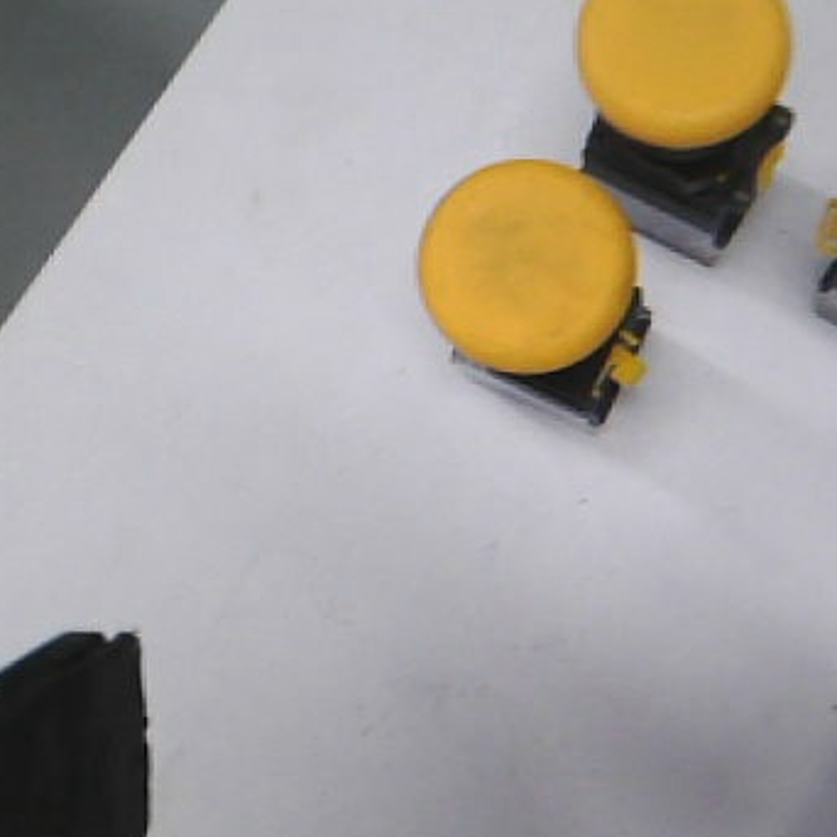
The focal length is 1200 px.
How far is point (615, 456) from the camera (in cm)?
27.4
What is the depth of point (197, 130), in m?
0.295
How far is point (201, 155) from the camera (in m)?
0.293
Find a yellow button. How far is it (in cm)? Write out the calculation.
Pixel: (684, 28)
Endpoints: (578, 45), (791, 45)
Size in the image = 791 - 578 = 213 px
True size: about 3.7 cm
Depth = focal length * true size / size in the image = 1200 * 3.7 / 213 = 20.8 cm
